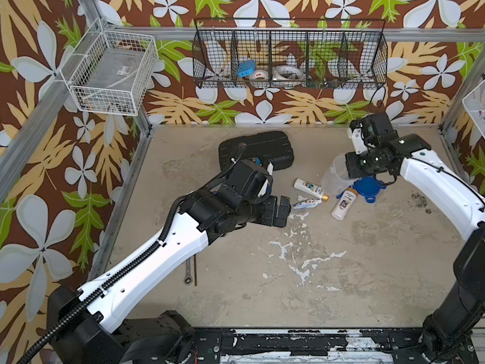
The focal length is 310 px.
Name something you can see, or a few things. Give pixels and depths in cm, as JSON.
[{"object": "white wire basket", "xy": [112, 72], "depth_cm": 87.1}, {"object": "black wire basket back", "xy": [329, 54], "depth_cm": 99.0}, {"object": "blue tape roll in basket", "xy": [246, 68], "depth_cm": 97.5}, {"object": "white tape roll in basket", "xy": [286, 70], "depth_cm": 100.3}]
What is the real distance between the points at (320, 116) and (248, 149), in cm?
33.5
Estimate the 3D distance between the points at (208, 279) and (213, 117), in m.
0.629
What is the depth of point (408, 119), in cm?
125.2
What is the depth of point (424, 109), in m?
1.214
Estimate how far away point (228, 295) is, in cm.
84.7
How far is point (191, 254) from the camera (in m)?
0.499
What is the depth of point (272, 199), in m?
0.668
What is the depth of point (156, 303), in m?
0.837
